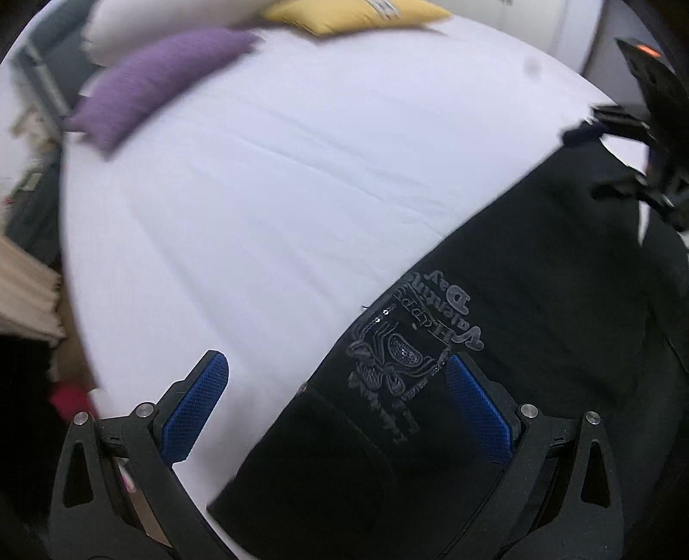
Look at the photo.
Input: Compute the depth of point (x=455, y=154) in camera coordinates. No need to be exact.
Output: 0.29 m
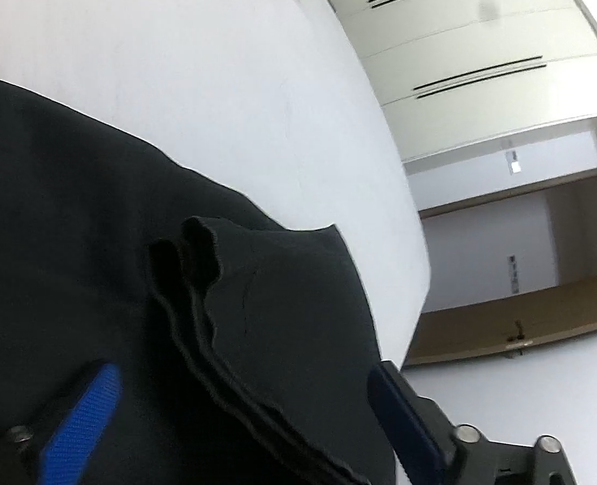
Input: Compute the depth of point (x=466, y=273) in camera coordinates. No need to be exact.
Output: 2.68 m
